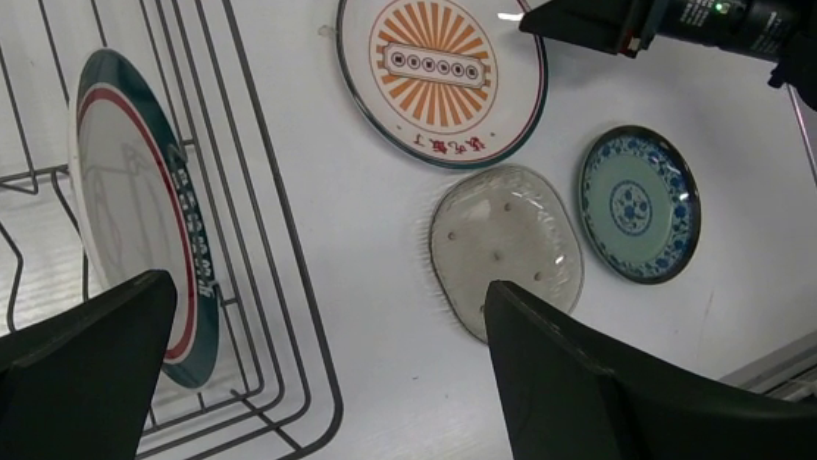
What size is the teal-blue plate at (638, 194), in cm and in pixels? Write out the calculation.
Real size ≈ 14.9 cm
Edge pixels: (639, 127), (639, 282)
Size in pixels = 282 - 127 = 155 px
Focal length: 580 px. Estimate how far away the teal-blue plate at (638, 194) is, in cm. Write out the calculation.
Depth = focal length · real size / size in pixels = 580 · 14.9 / 155 = 55.8 cm
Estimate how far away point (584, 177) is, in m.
0.52
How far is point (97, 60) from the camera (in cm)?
27.0
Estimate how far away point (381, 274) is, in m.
0.45
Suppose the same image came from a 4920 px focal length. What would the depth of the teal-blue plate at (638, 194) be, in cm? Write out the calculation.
Depth = focal length · real size / size in pixels = 4920 · 14.9 / 155 = 473.0 cm
